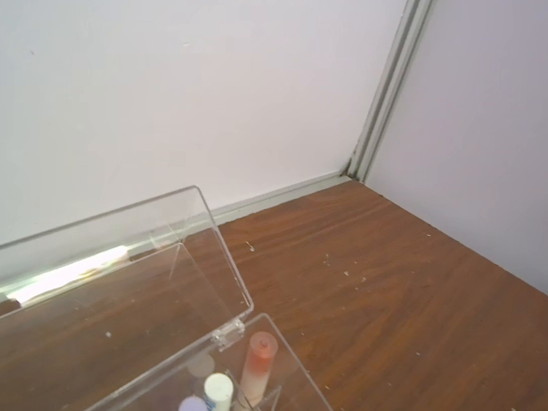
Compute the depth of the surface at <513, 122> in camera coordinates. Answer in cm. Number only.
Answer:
52.7
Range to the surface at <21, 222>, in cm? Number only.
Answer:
31.7
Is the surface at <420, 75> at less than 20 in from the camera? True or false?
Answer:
false
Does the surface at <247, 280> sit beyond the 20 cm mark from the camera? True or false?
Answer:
true
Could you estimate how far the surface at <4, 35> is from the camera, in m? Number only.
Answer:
0.250
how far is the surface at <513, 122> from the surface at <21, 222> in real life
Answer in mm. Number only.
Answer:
629
